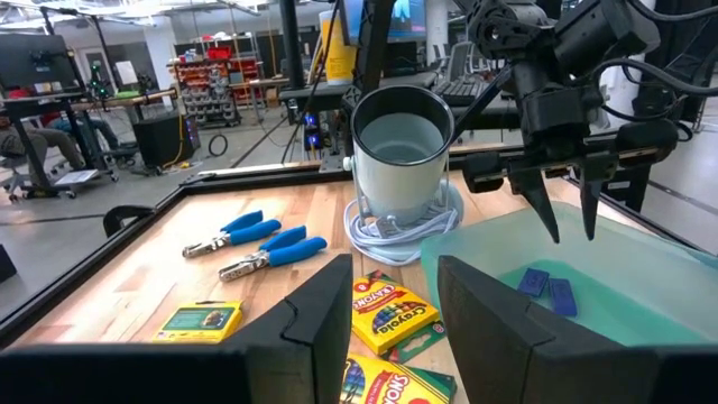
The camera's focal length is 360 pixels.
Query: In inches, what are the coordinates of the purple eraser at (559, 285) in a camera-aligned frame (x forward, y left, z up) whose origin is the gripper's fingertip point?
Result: (9.6, -7.2, -2.3)
